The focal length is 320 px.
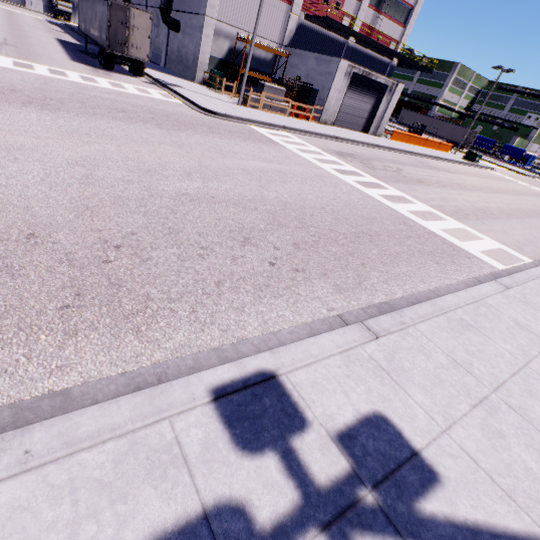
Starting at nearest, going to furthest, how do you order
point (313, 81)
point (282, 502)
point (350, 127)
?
point (282, 502) → point (313, 81) → point (350, 127)

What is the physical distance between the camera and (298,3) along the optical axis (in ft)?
92.2

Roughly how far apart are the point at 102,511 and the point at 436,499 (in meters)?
2.70

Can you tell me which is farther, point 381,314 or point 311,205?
point 311,205

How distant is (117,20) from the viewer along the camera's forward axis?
62.1ft

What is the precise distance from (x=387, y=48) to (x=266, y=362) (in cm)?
3959

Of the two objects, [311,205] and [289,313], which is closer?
[289,313]

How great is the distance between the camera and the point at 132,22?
19571mm

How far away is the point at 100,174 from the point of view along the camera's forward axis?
23.1 feet

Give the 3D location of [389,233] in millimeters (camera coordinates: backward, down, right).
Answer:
(-9372, -1067, 3425)

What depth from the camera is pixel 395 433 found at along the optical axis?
3.37 m

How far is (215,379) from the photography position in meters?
3.19

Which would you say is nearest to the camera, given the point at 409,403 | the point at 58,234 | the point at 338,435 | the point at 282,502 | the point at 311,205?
the point at 282,502

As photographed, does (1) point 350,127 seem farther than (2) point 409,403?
Yes

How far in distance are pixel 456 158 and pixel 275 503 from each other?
43604 mm

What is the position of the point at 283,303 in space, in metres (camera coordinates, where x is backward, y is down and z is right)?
(-5.07, 0.52, 0.20)

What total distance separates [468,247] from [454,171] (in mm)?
21335

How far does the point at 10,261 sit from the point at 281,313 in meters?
3.72

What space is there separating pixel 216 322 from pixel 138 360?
1.13 m

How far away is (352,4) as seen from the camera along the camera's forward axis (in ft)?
102

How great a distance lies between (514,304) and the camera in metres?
6.99

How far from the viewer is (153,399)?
2824mm

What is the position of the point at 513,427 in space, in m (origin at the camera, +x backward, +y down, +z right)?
(-3.96, 1.83, 2.84)
